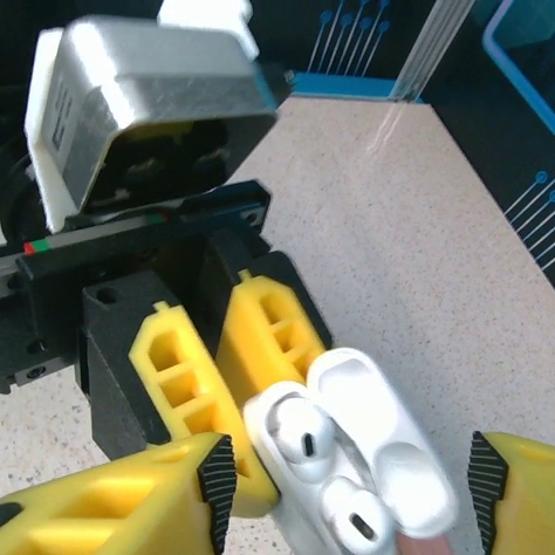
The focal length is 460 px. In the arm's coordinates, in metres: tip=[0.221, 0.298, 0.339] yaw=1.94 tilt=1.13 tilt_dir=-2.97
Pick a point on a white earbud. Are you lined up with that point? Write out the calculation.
White earbud: at (355, 514)
Going straight down, the gripper lands at: (298, 493)
Error right in the picture ≈ 0.015 m
Error up in the picture ≈ -0.005 m
Picture right, in the arm's axes = (cos(yaw), sin(yaw)) = (cos(1.94), sin(1.94)) = (-0.361, 0.933)
Picture up, in the arm's axes = (-sin(yaw), cos(yaw)) = (-0.933, -0.361)
Move = error right × picture right + error up × picture up = 0.015 × (-0.361, 0.933) + (-0.005) × (-0.933, -0.361) = (-0.001, 0.016) m
New position = tip + move = (0.221, 0.298) + (-0.001, 0.016) = (0.220, 0.314) m
Distance to move = √((-0.001)² + 0.016²) = 0.016 m
Lined up (within 0.02 m)? 0.016 < 0.02, so yes
